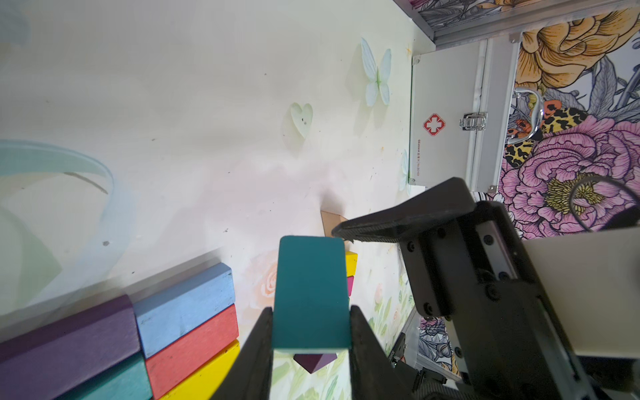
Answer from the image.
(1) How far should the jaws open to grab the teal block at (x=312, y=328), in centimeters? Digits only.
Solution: 3.2
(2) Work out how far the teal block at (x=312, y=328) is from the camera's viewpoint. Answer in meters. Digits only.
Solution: 0.090
